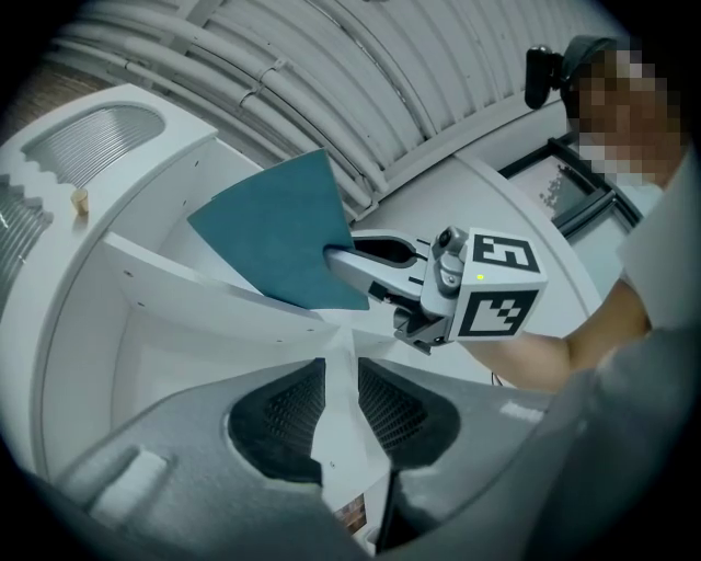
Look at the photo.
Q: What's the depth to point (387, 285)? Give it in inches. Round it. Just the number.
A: 5
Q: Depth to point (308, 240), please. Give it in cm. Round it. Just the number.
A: 17
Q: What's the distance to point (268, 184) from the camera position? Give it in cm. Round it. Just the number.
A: 13
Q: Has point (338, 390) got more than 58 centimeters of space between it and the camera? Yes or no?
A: no
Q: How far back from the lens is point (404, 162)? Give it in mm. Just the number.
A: 1134
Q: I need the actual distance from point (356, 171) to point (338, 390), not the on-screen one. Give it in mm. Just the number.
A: 1452
